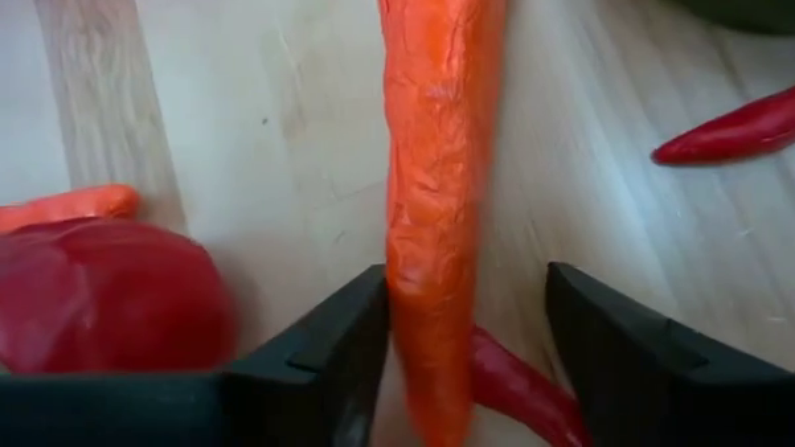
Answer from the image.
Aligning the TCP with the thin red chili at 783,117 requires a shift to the right.
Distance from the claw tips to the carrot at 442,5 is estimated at 0.065 m.
